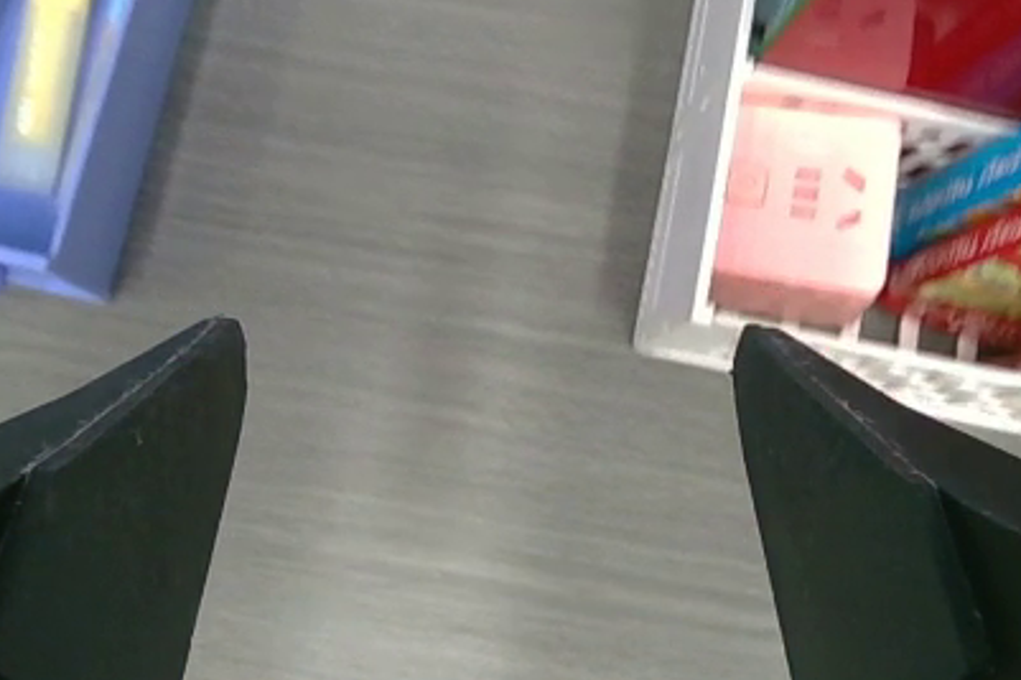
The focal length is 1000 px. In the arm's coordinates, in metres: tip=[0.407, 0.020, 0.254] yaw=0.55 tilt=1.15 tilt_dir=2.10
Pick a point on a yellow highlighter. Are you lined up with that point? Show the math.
Yellow highlighter: pixel (62, 39)
Spot straight below the gripper: (462, 447)
Offset right in the image ≈ -0.156 m
Offset up in the image ≈ 0.150 m
Image right, in the arm's axes = (cos(yaw), sin(yaw)) = (cos(0.55), sin(0.55)) = (0.853, 0.523)
Image up, in the arm's axes = (-sin(yaw), cos(yaw)) = (-0.523, 0.853)
Move = offset right × image right + offset up × image up = -0.156 × (0.853, 0.523) + 0.150 × (-0.523, 0.853) = (-0.212, 0.046) m
Target = tip + move = (0.407, 0.020) + (-0.212, 0.046) = (0.195, 0.066) m
Distance to move = √((-0.212)² + 0.046²) = 0.217 m
Lined up (within 0.02 m)? 0.217 ≥ 0.02, so no
